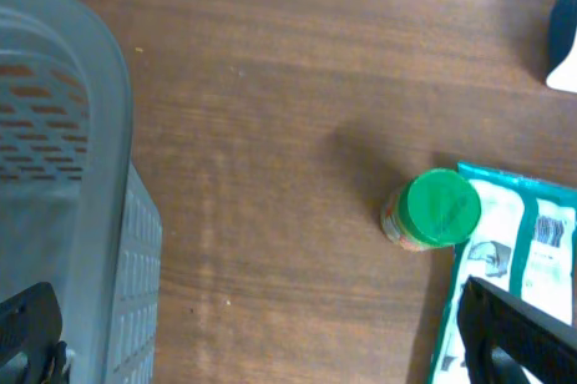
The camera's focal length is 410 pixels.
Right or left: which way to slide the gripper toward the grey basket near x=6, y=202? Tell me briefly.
Hmm, left.

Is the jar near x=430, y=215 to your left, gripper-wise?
No.

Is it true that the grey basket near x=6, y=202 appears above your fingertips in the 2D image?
Yes.

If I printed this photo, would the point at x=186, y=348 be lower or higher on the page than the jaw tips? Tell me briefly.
The point at x=186, y=348 is lower in the photo.

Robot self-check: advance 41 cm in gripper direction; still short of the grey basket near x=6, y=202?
No.

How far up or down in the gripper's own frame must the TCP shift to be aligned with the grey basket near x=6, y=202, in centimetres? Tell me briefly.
You'd move 15 cm down.

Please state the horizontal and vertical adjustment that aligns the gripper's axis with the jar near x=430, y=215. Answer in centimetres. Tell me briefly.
Move the gripper 15 cm right and 13 cm down.

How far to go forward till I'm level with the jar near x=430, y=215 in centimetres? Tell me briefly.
Looks like 23 cm.

